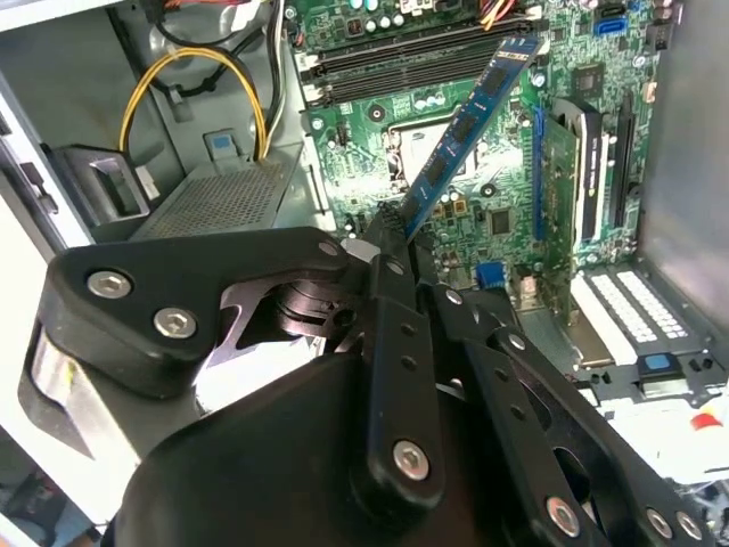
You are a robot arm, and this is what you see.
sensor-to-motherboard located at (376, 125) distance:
32.6 centimetres
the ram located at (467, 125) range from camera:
15.4 centimetres
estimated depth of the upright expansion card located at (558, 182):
29.9 centimetres
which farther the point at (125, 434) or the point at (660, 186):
the point at (660, 186)
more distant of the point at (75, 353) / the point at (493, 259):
the point at (493, 259)
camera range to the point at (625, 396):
27.6 centimetres
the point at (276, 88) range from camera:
31.0 centimetres
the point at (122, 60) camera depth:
29.7 centimetres
